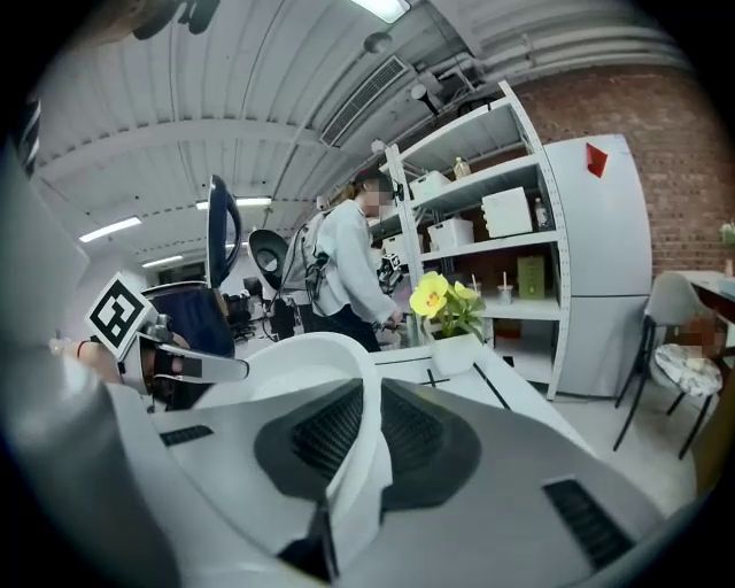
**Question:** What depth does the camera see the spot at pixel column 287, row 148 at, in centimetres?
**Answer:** I'd estimate 181.6 centimetres.

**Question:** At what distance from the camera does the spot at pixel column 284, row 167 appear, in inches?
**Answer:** Maybe 79.9 inches.

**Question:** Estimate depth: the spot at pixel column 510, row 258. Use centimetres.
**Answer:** The depth is 125.8 centimetres.

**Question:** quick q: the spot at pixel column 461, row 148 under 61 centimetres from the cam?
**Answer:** Nope.

